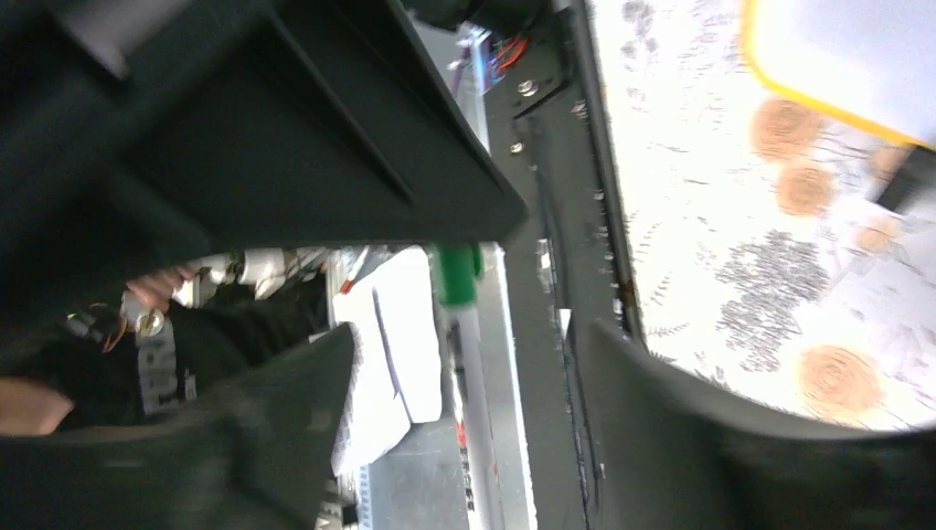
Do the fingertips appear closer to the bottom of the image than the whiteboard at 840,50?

Yep.

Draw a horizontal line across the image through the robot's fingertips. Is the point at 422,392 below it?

Yep.

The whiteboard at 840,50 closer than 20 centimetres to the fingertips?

Nope

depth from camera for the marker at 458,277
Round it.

The camera is 13 centimetres from the marker at 458,277.

